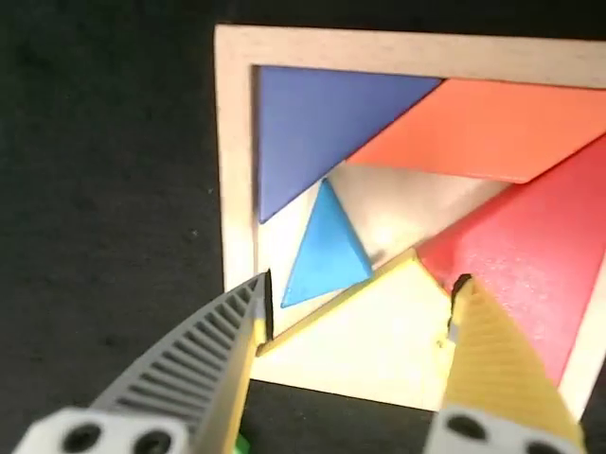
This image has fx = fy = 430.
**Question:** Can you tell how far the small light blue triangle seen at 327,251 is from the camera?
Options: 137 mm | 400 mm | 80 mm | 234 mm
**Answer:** 137 mm

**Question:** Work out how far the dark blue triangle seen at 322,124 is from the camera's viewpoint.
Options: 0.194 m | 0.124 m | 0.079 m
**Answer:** 0.124 m

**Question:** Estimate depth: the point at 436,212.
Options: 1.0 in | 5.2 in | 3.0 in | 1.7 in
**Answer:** 5.2 in

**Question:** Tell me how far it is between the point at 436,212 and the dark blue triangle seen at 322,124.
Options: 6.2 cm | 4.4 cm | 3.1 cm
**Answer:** 4.4 cm

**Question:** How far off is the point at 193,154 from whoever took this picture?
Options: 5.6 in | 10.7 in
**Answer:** 5.6 in

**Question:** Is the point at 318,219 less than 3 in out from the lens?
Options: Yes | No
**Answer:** No

